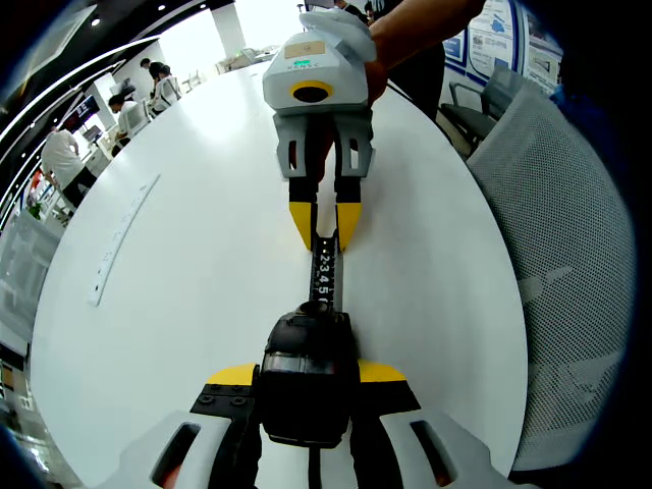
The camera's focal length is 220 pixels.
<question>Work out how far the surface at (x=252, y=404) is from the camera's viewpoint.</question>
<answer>6.9 centimetres</answer>
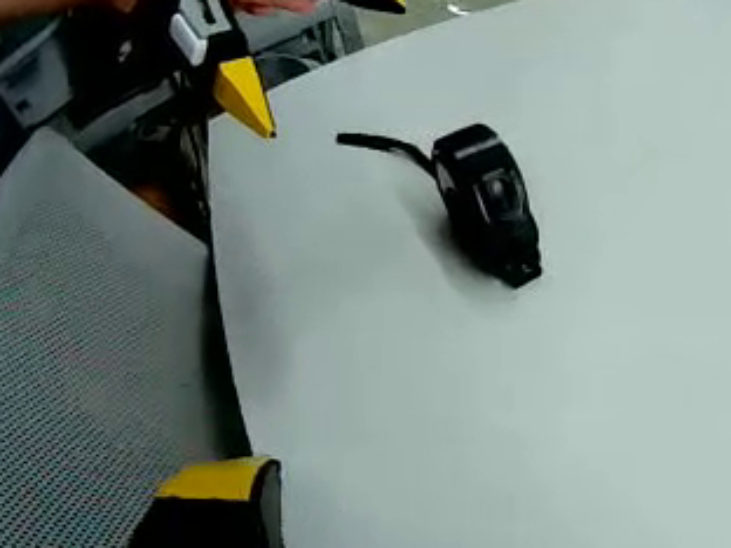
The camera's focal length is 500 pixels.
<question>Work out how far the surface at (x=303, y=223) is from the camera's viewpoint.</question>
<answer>44.0 centimetres</answer>
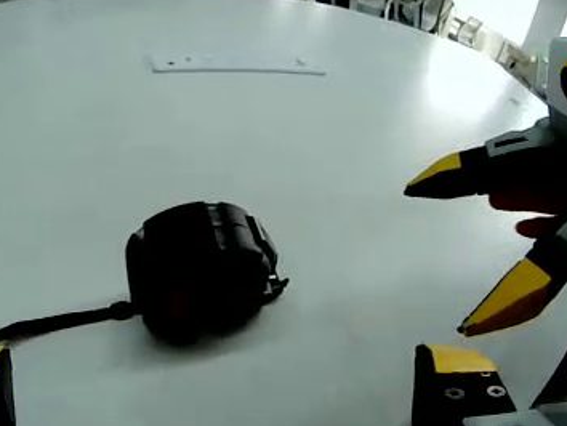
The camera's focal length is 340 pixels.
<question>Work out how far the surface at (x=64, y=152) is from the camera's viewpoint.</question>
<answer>27.4 centimetres</answer>
